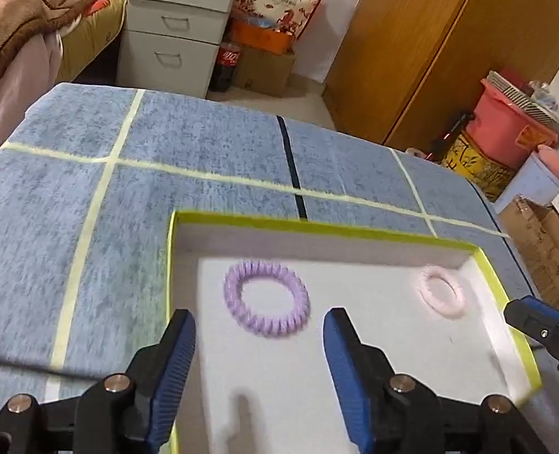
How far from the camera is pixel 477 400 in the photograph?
0.205 metres

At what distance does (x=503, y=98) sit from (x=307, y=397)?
3.522 feet

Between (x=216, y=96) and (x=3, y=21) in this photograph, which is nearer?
(x=3, y=21)

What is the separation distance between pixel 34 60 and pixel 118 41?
2.402 feet

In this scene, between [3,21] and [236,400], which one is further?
[3,21]

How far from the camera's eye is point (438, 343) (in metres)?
0.231

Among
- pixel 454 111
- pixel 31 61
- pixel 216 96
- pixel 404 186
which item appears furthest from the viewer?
pixel 216 96

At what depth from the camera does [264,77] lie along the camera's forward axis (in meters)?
1.493

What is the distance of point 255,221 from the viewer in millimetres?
208

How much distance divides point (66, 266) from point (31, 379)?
71 millimetres

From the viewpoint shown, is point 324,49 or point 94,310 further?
point 324,49

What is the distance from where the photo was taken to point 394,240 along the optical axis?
25.1 cm

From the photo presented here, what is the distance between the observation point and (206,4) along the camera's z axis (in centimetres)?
99.9

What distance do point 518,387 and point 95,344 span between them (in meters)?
0.314

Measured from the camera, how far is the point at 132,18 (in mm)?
981

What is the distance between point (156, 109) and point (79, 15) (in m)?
0.796

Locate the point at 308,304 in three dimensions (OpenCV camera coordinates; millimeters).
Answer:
(19, 50, 214)

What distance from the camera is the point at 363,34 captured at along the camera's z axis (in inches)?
52.96

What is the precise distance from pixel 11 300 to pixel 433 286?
306 millimetres

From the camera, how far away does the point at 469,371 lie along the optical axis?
222mm

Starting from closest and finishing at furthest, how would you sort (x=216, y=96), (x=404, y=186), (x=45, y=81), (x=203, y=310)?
1. (x=203, y=310)
2. (x=404, y=186)
3. (x=45, y=81)
4. (x=216, y=96)

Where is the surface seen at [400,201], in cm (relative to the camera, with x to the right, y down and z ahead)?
(12.7, -2.6, 34.4)

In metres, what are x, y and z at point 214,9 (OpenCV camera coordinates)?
(-0.217, -0.771, 1.020)
